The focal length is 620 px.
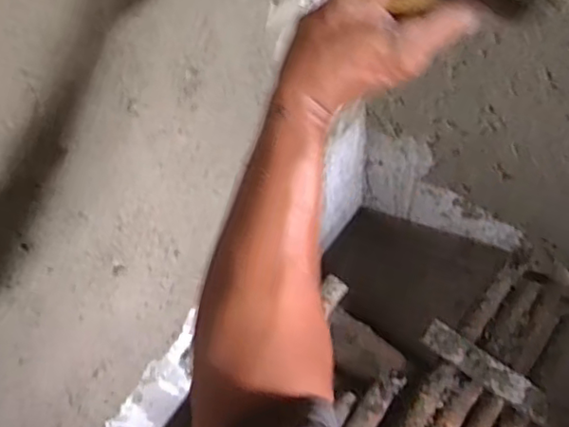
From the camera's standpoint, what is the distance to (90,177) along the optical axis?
0.665 metres

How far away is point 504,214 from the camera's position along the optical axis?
4.286ft

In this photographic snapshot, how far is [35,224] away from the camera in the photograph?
2.070 feet

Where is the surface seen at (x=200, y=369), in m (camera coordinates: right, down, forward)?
(-0.052, 0.098, 0.395)

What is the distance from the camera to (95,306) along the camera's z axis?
0.835 metres

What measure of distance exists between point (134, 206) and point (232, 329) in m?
0.432

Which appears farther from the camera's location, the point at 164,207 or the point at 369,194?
the point at 369,194

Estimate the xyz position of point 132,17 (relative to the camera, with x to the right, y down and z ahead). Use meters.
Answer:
(-0.137, -0.178, 0.582)

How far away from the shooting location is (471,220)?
1.428m

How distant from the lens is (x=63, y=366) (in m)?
0.863

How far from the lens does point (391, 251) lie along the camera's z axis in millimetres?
2015

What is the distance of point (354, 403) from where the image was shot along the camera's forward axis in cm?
139.7

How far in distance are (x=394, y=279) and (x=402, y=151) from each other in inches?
28.66

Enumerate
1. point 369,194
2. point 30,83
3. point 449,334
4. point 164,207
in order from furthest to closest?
1. point 369,194
2. point 449,334
3. point 164,207
4. point 30,83

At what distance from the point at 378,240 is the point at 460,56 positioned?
1.122 meters

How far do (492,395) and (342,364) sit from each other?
1.124 ft

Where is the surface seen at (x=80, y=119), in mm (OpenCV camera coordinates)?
(-191, -89, 604)

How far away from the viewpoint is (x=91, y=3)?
1.772ft

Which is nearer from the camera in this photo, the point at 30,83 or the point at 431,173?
the point at 30,83

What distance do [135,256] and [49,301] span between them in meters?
0.132

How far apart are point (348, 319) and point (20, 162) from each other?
3.210 ft

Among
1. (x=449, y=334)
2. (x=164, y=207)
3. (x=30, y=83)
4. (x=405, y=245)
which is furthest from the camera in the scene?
(x=405, y=245)

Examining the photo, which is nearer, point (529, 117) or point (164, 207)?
point (164, 207)
